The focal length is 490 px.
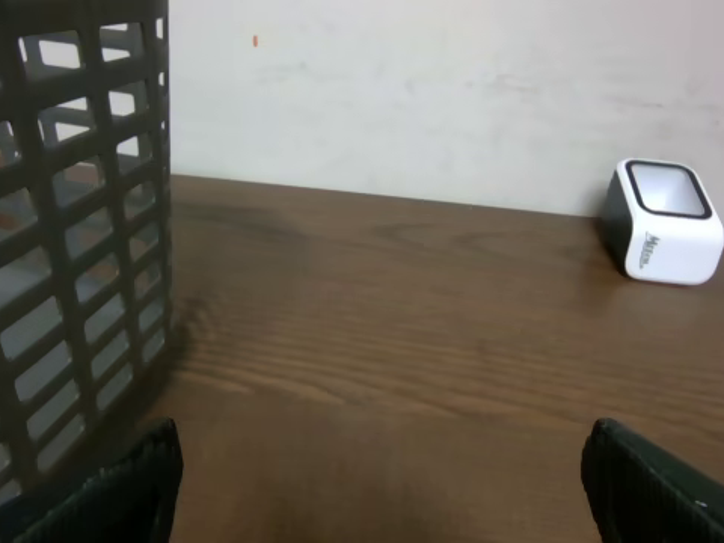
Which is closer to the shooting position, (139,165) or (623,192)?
(139,165)

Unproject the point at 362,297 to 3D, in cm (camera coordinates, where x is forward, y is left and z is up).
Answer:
(42.6, -0.1, -2.3)

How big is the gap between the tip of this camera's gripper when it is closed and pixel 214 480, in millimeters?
210

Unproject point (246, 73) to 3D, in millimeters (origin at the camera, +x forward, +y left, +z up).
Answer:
(570, 133, 230)

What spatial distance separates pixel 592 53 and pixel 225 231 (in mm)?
434

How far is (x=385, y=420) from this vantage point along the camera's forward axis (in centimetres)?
31.1

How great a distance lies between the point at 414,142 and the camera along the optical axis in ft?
1.925

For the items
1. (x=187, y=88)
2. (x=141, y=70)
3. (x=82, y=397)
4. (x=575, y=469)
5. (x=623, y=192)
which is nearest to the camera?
(x=141, y=70)

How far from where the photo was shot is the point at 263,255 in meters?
0.478

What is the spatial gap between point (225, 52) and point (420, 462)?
1.619 feet

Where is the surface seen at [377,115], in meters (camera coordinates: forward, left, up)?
(0.575, -0.019, 0.183)

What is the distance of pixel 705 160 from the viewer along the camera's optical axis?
0.553m

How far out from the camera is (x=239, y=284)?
1.418ft

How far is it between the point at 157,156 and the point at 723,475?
364 millimetres

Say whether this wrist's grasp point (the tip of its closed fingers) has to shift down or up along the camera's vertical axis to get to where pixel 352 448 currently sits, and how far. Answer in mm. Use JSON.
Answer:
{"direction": "down", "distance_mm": 71}

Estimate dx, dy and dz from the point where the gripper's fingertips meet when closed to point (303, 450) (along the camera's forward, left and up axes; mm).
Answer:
(193, 36, -71)

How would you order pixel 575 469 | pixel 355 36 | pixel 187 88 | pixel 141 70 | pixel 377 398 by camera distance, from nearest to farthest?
pixel 141 70
pixel 575 469
pixel 377 398
pixel 355 36
pixel 187 88

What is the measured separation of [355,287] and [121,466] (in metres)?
0.362

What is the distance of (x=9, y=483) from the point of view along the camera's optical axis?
0.219 metres

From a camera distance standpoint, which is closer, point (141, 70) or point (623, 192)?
point (141, 70)

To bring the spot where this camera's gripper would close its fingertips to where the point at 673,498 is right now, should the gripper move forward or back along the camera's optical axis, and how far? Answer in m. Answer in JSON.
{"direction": "back", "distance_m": 0.030}

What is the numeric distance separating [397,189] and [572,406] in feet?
1.198

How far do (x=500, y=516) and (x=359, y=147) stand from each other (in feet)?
1.471

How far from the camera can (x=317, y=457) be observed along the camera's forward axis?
28.5 centimetres

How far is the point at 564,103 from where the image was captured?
1.779 feet

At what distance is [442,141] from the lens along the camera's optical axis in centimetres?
58.1
